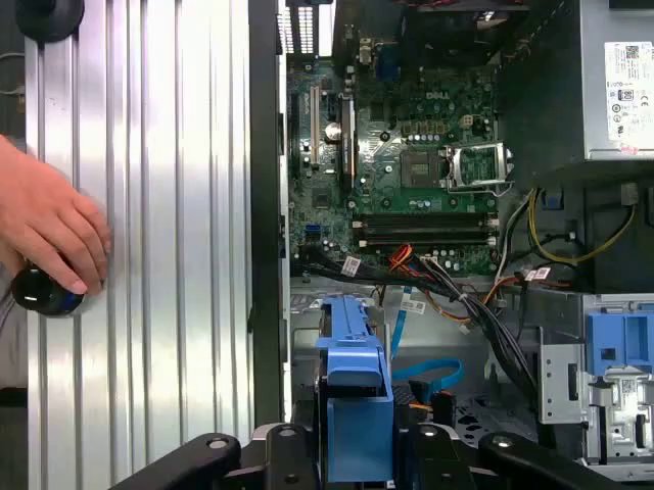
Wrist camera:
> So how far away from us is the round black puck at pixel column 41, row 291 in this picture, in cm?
Roughly 40.5cm
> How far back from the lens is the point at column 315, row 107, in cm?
Roughly 43.9cm
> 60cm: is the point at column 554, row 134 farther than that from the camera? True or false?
False
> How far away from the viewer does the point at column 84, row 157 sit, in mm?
Roughly 465mm
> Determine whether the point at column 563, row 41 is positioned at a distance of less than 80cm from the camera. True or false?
True
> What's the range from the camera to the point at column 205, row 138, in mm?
Roughly 468mm
